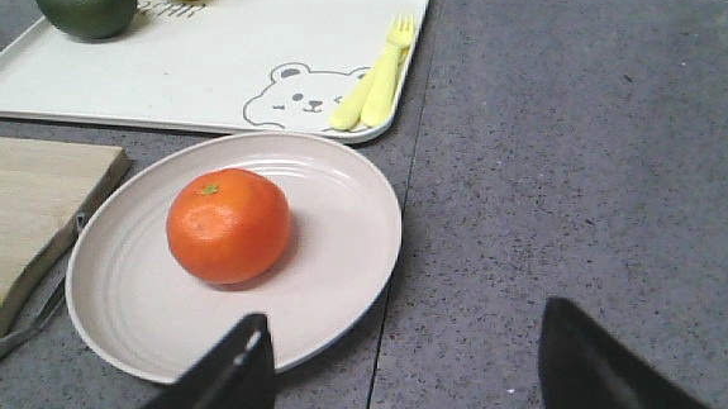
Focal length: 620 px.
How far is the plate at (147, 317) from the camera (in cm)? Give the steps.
Physical span ≈ 19.2 cm
Edge pixels: (68, 274), (400, 236)
Apparent span = √((400 − 68)² + (274 − 236)²) = 334 px
Depth = focal length × physical span ÷ apparent span = 620 × 19.2 ÷ 334 = 35.6 cm
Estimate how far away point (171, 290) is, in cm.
37.9
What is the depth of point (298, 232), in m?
0.405
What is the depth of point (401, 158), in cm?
45.7
